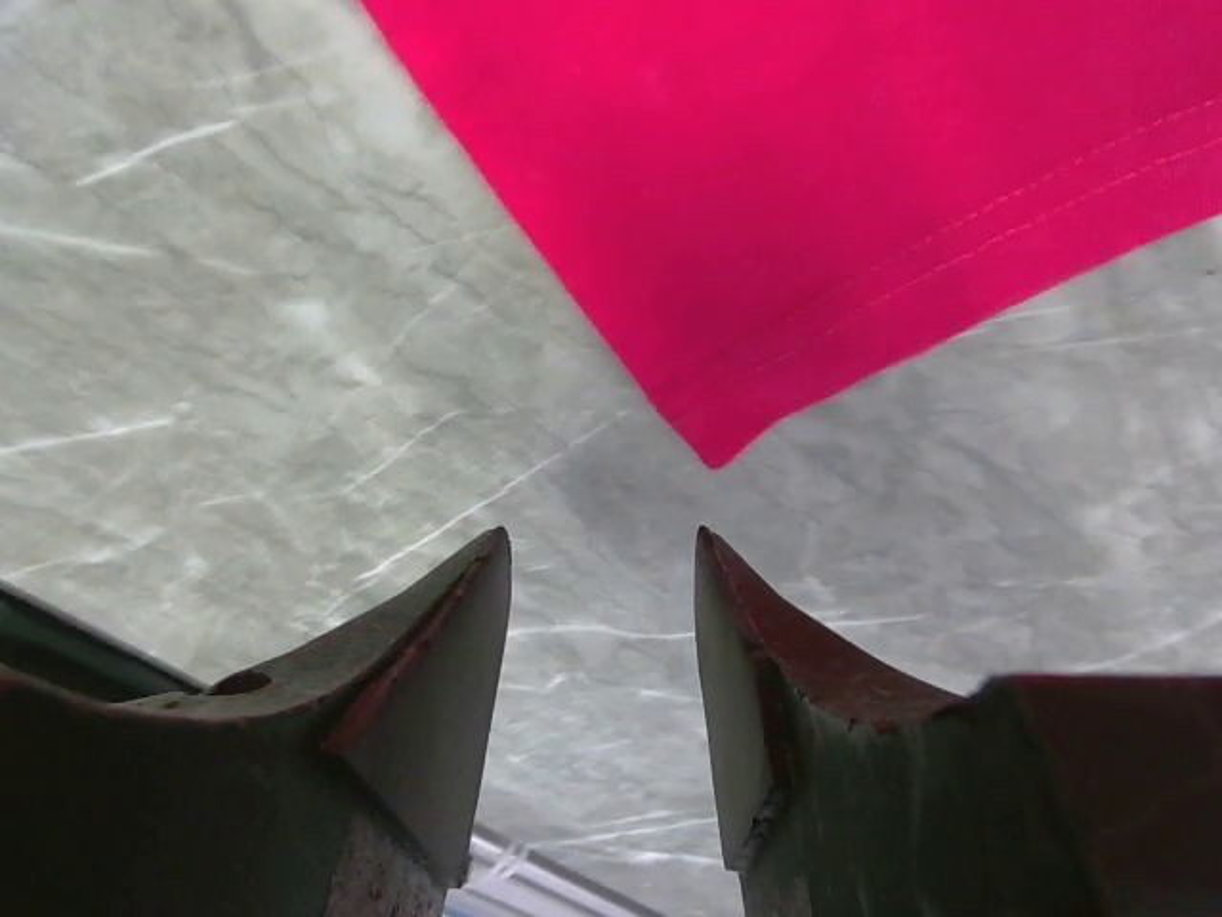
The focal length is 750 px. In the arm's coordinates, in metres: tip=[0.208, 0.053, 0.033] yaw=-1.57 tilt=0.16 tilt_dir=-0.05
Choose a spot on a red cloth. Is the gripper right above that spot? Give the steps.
Red cloth: at (783, 191)
Where the gripper would land: (602, 465)
Offset right in the image ≈ 0.032 m
Offset up in the image ≈ 0.063 m
Image right, in the arm's axes = (cos(yaw), sin(yaw)) = (cos(-1.57), sin(-1.57)) = (0.001, -1.000)
Image up, in the arm's axes = (-sin(yaw), cos(yaw)) = (1.000, 0.001)
Move = offset right * image right + offset up * image up = 0.032 * (0.001, -1.000) + 0.063 * (1.000, 0.001) = (0.063, -0.032) m
Target = tip + move = (0.208, 0.053) + (0.063, -0.032) = (0.271, 0.021) m
Distance to move = sqrt(0.063^2 + (-0.032)^2) = 0.071 m
Lined up (within 0.02 m)? 0.071 >= 0.02, so no
